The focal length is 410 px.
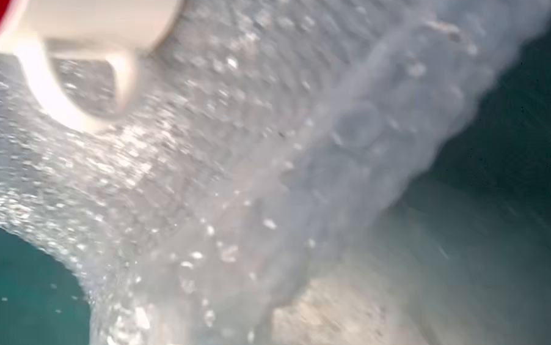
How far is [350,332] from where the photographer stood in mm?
172

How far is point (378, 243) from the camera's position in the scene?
0.164 m

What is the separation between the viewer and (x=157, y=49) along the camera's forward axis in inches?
6.43

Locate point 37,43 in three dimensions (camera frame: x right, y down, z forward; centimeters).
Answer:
(-8.2, -4.2, 12.8)

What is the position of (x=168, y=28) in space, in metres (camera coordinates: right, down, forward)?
(-0.043, -0.053, 0.160)

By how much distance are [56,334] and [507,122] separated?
0.266m

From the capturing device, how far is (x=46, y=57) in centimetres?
13.2

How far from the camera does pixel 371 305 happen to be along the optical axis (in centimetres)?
16.8

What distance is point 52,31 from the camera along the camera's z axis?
0.425 ft

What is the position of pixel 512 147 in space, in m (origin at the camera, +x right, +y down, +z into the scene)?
(0.068, -0.007, 0.147)

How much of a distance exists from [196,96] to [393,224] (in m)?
0.084

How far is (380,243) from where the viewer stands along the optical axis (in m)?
0.164

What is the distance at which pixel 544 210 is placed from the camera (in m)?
0.146

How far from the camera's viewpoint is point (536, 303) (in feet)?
0.488
